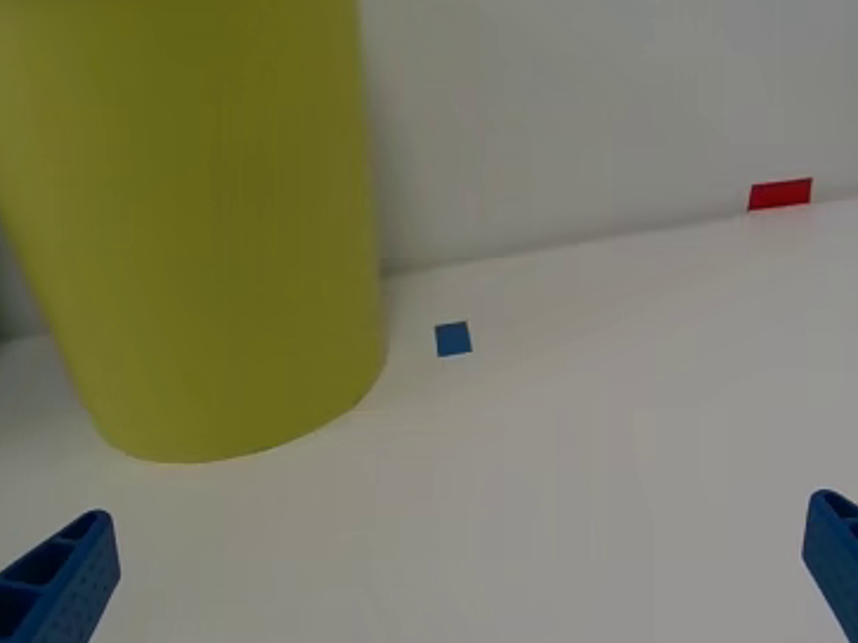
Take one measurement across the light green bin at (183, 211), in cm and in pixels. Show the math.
True size ≈ 16.3 cm
Opposite edges: (5, 227), (370, 173)
Size in the image = √((370 - 5)² + (227 - 173)²) = 369 px
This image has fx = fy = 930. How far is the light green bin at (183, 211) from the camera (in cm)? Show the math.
Depth = focal length × true size / size in the image = 930 × 16.3 / 369 = 41.1 cm
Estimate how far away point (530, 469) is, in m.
0.400
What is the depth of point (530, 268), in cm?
59.0
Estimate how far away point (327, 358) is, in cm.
44.2
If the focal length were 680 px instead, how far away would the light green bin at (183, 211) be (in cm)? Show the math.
Depth = focal length × true size / size in the image = 680 × 16.3 / 369 = 30.0 cm
